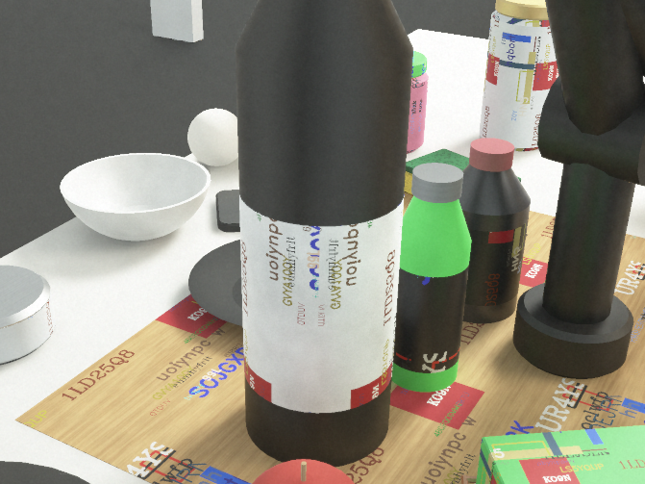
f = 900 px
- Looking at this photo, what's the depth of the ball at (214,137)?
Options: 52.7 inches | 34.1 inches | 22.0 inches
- 34.1 inches
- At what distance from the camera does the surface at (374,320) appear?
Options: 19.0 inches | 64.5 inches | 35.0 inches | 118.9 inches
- 19.0 inches
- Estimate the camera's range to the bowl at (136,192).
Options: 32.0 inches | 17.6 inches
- 32.0 inches
